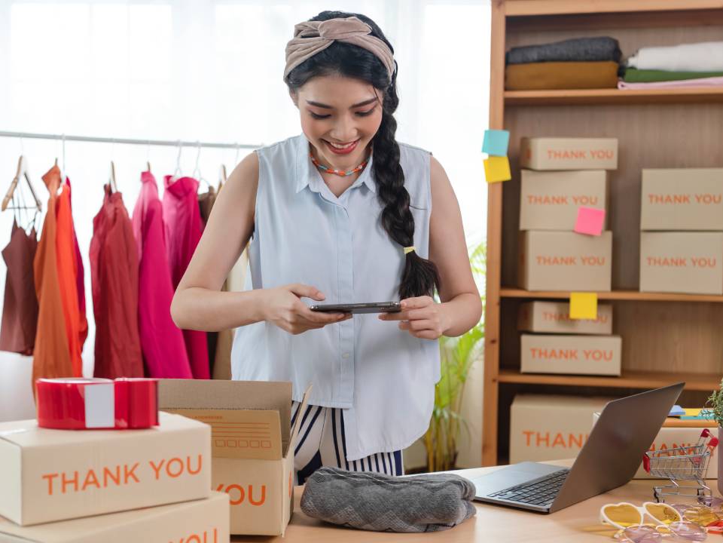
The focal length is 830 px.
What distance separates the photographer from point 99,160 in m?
3.52

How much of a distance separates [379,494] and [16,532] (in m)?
0.57

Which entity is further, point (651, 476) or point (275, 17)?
point (275, 17)

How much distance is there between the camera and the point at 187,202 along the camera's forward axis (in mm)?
3155

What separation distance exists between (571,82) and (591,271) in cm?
72

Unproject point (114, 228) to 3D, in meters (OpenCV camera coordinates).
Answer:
(-0.90, -0.16, 3.00)

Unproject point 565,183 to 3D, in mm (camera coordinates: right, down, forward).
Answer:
(773, -332, 3192)

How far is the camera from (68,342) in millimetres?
2948

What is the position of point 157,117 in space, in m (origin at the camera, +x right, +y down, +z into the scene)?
(-0.89, -0.67, 3.58)

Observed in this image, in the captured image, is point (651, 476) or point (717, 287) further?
point (717, 287)

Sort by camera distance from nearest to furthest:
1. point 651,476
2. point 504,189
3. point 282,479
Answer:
point 282,479, point 651,476, point 504,189

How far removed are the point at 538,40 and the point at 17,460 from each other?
3026 mm

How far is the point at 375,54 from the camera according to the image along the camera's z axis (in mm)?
1575

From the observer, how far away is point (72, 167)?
350cm

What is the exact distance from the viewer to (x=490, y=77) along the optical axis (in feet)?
10.6

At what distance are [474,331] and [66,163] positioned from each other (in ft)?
6.29

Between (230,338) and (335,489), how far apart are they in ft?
6.26

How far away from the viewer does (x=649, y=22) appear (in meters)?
3.37

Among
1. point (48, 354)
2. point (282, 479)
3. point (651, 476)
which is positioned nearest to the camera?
point (282, 479)

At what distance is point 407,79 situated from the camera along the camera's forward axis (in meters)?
3.73

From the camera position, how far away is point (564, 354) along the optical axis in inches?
128

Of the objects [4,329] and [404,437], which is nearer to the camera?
[404,437]

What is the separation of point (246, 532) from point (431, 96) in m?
2.89
